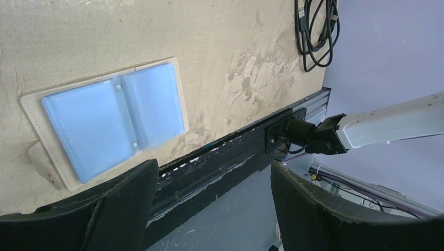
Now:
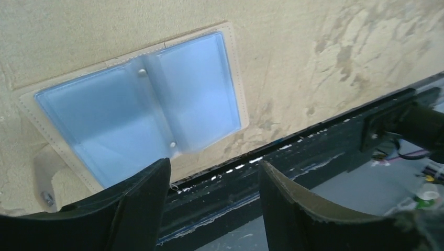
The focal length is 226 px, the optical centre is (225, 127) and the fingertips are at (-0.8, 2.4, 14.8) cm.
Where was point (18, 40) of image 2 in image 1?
[34, 59]
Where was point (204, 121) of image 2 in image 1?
[159, 125]
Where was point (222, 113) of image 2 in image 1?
[172, 120]
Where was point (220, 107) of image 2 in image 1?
[170, 115]
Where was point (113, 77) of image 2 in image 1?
[99, 89]
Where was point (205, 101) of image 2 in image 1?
[160, 110]
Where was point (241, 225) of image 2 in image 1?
[186, 220]
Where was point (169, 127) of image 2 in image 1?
[134, 130]
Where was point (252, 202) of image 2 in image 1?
[193, 197]
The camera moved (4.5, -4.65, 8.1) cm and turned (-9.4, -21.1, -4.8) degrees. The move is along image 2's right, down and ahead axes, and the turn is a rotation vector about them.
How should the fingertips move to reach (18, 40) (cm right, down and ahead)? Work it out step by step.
Same point in image 1: (34, 59)
Lens distortion: small
With the camera's turn undone = (34, 59) rotated by (9.4, 21.1, 4.8) degrees = (146, 23)
Parallax in x = 146 - 18 = 128 px
Pixels from centre = 146 - 225 = -79 px
Depth = (focal length × move right - pixels from centre × move ahead) / parallax = (226 × 4.5 - (-79) × 8.1) / 128 = (1017 - (-639.9)) / 128 = 1656.9 / 128 = 12.9 cm
Right of the camera ≈ -12.0 cm
Down from the camera ≈ -5.1 cm
Offset = (right, down, depth) - fingertips = (-12.0, -5.1, 12.9) - (-0.8, 2.4, 14.8) = (-11.2, -7.5, -1.9) cm
Between the fingers? no
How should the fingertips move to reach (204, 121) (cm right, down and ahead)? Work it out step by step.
Same point in image 1: (159, 125)
Lens distortion: small
With the camera's turn undone = (159, 125) rotated by (9.4, 21.1, 4.8) degrees = (246, 86)
Parallax in x = 246 - 204 = 42 px
Pixels from centre = 246 - 225 = 21 px
Depth = (focal length × move right - pixels from centre × move ahead) / parallax = (226 × 4.5 - 21 × 8.1) / 42 = (1017 - 170.1) / 42 = 846.9 / 42 = 20.2 cm
Right of the camera = (x - centre x) × depth / focal length = (204 - 225) × 20.2 / 226 = -1.9 cm
Down from the camera = (y - centre y) × depth / focal length = (121 - 127) × 20.2 / 226 = -0.5 cm
Offset = (right, down, depth) - fingertips = (-1.9, -0.5, 20.2) - (-0.8, 2.4, 14.8) = (-1.1, -2.9, 5.4) cm
Between the fingers? no
